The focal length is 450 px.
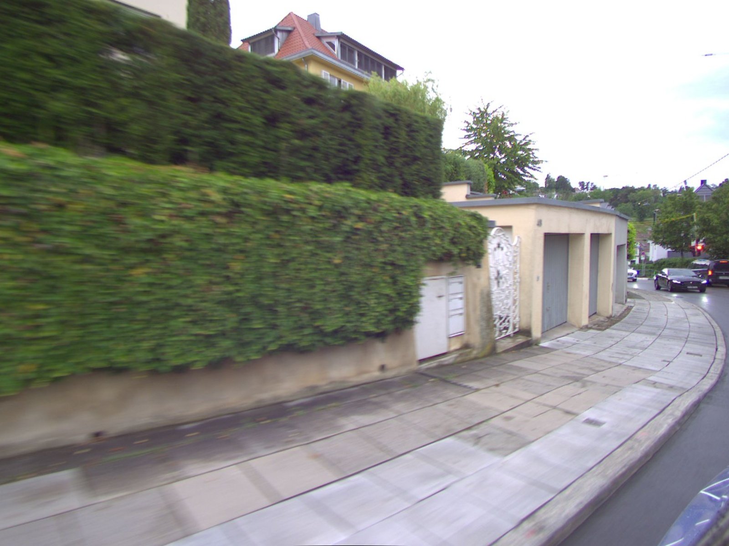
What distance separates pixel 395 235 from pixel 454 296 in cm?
175

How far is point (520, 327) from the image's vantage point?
8308mm

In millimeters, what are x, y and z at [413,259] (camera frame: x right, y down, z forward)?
(559, -158, 5274)

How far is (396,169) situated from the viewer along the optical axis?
20.7 ft

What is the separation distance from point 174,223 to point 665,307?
56.6 ft

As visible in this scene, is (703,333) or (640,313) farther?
(640,313)

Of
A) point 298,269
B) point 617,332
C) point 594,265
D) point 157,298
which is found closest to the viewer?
point 157,298

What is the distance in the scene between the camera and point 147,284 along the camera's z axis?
3.34m

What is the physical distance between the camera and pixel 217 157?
445 centimetres

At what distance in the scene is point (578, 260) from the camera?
434 inches

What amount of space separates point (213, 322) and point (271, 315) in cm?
60

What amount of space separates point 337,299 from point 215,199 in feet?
5.10

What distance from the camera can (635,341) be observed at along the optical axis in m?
9.07

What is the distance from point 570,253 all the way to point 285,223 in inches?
330

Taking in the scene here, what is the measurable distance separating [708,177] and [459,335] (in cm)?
6345

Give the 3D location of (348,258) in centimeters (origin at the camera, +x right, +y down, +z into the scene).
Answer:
(-17, -14, 467)

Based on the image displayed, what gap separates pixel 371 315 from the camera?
4.77 metres

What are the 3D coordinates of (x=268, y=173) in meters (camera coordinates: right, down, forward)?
(-1.07, -1.06, 4.97)

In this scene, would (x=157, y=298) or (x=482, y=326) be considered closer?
(x=157, y=298)

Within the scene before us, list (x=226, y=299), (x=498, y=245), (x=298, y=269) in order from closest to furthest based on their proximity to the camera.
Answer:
(x=226, y=299), (x=298, y=269), (x=498, y=245)

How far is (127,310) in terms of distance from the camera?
3263 mm

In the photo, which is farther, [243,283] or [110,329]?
[243,283]

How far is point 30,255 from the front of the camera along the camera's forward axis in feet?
9.42
